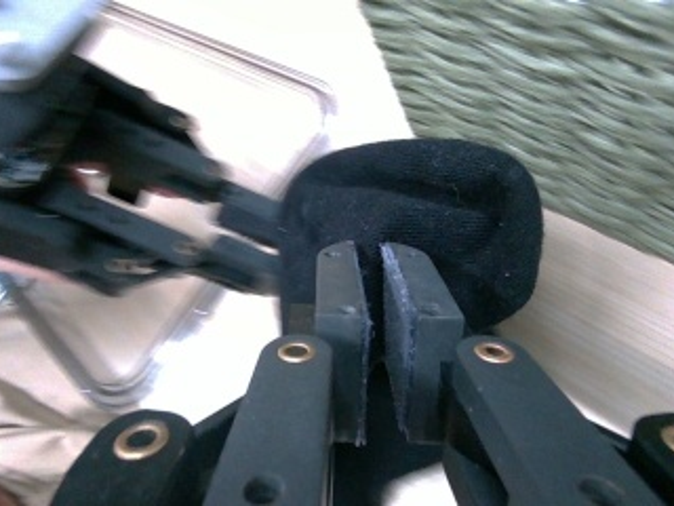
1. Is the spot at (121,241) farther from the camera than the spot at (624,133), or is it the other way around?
the spot at (121,241)
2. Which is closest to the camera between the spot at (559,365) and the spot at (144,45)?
the spot at (559,365)
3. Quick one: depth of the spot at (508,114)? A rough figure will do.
about 146 mm
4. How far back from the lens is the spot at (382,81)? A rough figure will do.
about 236 mm
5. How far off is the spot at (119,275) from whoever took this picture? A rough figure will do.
about 153 mm
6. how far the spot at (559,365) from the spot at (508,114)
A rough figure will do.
about 90 mm
